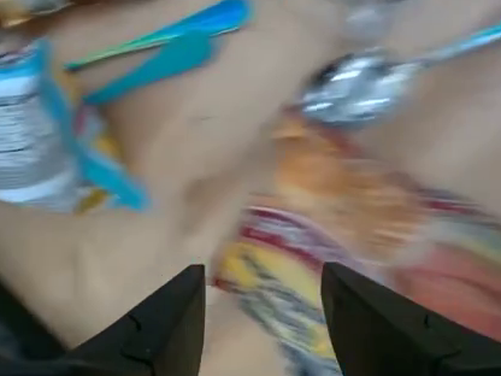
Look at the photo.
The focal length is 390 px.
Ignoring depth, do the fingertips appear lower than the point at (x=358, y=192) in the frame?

Yes

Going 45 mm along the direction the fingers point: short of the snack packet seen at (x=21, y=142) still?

Yes

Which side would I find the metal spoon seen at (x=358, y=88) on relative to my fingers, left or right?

Right

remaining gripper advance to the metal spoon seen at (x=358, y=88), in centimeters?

11.1 cm

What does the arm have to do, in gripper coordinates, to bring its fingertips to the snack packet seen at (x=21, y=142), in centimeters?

Left: 10.7 cm, up: 2.1 cm, forward: 8.7 cm

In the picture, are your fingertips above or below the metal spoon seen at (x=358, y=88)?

Below

